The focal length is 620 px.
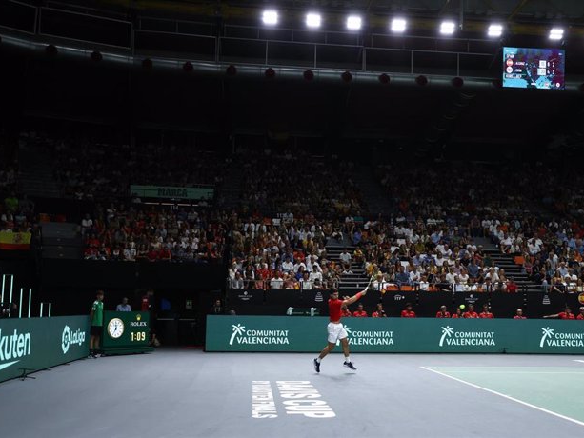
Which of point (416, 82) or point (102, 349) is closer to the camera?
point (102, 349)

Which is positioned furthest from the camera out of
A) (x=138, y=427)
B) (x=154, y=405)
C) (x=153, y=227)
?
(x=153, y=227)

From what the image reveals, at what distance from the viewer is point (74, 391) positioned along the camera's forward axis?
1135 cm

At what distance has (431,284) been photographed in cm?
2493

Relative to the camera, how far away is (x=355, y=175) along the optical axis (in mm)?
38721

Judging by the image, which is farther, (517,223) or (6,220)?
(517,223)

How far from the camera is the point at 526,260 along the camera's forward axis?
28.9 meters

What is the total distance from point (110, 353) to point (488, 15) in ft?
76.3

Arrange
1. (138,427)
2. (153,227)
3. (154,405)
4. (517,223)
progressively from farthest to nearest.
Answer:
(517,223) → (153,227) → (154,405) → (138,427)

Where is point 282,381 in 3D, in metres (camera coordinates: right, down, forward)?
(-0.20, 3.44, 13.06)

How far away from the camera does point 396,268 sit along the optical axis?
1030 inches

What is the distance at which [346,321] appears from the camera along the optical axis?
21.3 meters

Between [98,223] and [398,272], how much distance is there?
1310 cm

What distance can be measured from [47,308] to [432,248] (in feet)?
55.7

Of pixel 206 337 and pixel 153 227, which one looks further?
pixel 153 227

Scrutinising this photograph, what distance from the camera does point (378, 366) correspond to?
16901mm

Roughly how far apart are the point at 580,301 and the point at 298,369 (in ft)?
48.2

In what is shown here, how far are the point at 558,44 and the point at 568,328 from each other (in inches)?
693

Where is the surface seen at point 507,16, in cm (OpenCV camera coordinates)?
(1052, -989, 2991)

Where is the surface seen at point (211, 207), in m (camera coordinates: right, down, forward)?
(-4.15, -0.62, 32.04)

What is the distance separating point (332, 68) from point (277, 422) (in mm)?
26552

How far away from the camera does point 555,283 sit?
86.3ft

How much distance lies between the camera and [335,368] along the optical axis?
16.0 meters
